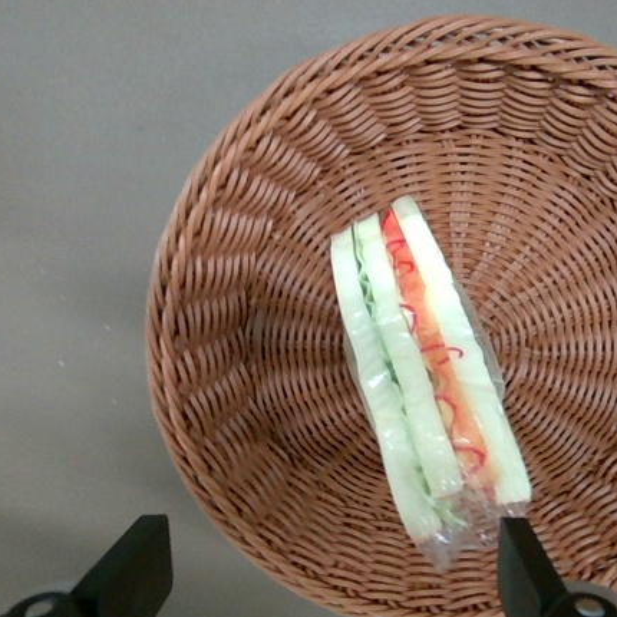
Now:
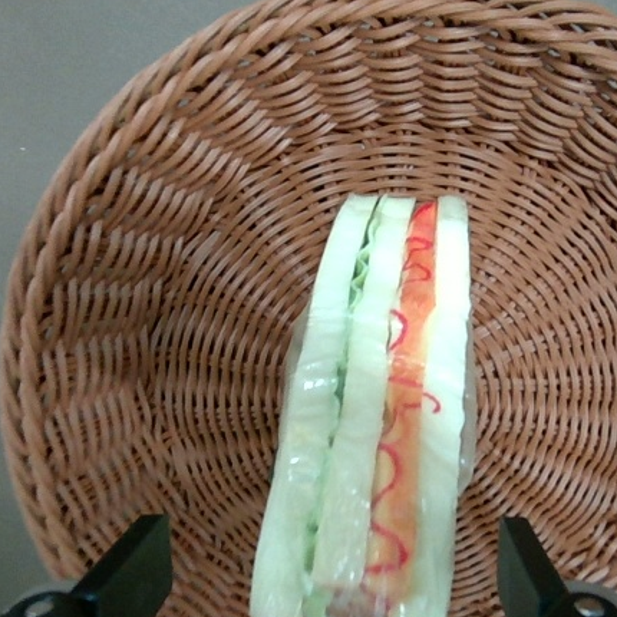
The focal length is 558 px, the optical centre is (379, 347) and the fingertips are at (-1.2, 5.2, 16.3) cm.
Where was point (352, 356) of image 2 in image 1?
[390, 350]
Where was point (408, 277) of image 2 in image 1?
[399, 275]
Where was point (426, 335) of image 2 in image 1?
[430, 309]
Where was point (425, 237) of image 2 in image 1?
[397, 238]
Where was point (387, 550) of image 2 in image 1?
[469, 458]
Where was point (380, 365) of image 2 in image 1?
[411, 345]
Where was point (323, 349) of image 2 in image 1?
[369, 355]
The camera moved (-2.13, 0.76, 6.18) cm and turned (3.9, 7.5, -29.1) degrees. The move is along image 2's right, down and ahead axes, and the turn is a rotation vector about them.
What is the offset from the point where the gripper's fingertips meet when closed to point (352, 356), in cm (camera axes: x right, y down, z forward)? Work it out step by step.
Match in image 1: (390, 350)
Lens distortion: small
With the camera's turn undone = (390, 350) rotated by (-3.9, -7.5, 29.1) degrees = (307, 373)
Shift in x = 307 - 352 = -45 px
Pixels from centre = 307 - 379 = -72 px
Depth = (focal length × move right - pixels from centre × move ahead) / shift = (558 × (-2.13) - (-72) × 6.18) / (-45) = (-1188.54 - (-444.96)) / (-45) = -743.58 / (-45) = 16.5 cm
Right of the camera = (x - centre x) × depth / focal length = (352 - 379) × 16.5 / 558 = -0.8 cm
Down from the camera = (y - centre y) × depth / focal length = (356 - 347) × 16.5 / 558 = 0.3 cm
Offset = (right, down, depth) - fingertips = (-0.8, 0.3, 16.5) - (-1.2, 5.2, 16.3) = (0.4, -4.9, 0.2) cm
Between the fingers? no
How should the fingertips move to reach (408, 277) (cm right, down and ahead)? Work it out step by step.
Match in image 1: (399, 275)
Lens distortion: small
With the camera's turn undone = (399, 275) rotated by (-3.9, -7.5, 29.1) degrees = (352, 312)
Shift in x = 352 - 408 = -56 px
Pixels from centre = 352 - 379 = -27 px
Depth = (focal length × move right - pixels from centre × move ahead) / shift = (558 × (-2.13) - (-27) × 6.18) / (-56) = (-1188.54 - (-166.86)) / (-56) = -1021.68 / (-56) = 18.2 cm
Right of the camera = (x - centre x) × depth / focal length = (408 - 379) × 18.2 / 558 = 0.9 cm
Down from the camera = (y - centre y) × depth / focal length = (277 - 347) × 18.2 / 558 = -2.3 cm
Offset = (right, down, depth) - fingertips = (0.9, -2.3, 18.2) - (-1.2, 5.2, 16.3) = (2.1, -7.5, 1.9) cm
Between the fingers? no
